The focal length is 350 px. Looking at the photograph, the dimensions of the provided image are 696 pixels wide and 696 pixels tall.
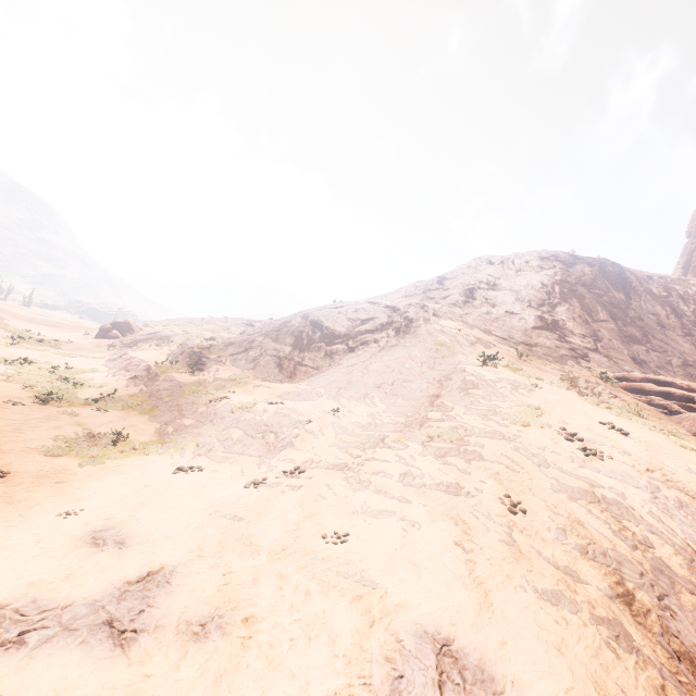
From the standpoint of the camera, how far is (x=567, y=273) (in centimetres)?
3438

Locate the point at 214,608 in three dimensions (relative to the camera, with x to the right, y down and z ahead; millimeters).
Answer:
(-1744, 3409, 4555)

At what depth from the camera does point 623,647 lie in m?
4.49

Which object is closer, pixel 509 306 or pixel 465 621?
pixel 465 621

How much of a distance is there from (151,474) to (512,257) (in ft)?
126

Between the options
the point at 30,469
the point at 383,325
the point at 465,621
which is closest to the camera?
the point at 465,621

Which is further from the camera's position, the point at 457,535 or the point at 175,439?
the point at 175,439

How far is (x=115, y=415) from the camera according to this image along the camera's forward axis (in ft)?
49.0

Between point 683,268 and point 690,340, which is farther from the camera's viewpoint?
point 683,268

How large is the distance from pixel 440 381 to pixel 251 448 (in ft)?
27.5

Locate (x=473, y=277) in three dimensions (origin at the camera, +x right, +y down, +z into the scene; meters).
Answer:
(12.69, -7.09, 35.16)

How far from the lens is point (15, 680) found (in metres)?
3.56

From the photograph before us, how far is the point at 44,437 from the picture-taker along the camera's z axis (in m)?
11.1

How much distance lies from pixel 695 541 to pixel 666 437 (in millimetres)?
6065

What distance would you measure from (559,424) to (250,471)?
9408 mm

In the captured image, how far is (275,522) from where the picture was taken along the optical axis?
6.68 meters

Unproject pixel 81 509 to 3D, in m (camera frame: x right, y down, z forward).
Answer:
(-5.50, 3.33, 7.17)

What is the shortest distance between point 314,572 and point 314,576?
0.25 feet

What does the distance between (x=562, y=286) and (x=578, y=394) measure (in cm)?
2179

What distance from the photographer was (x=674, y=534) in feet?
22.3

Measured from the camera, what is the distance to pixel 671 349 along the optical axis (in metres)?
30.3

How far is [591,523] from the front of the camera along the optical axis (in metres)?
6.68

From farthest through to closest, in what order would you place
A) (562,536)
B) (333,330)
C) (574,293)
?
(574,293), (333,330), (562,536)
